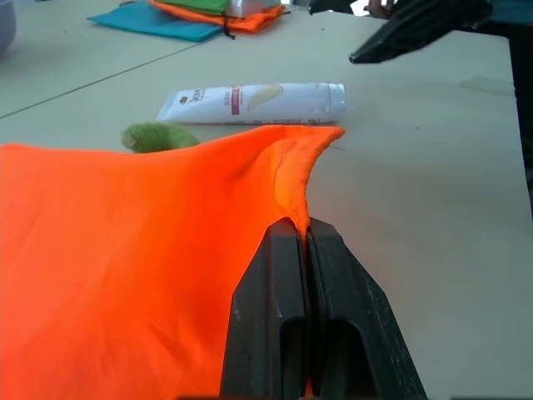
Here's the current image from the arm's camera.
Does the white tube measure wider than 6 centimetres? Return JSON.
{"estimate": false}
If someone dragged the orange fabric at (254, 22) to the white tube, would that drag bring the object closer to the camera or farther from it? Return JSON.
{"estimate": "closer"}
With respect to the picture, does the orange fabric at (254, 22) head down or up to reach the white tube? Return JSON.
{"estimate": "down"}
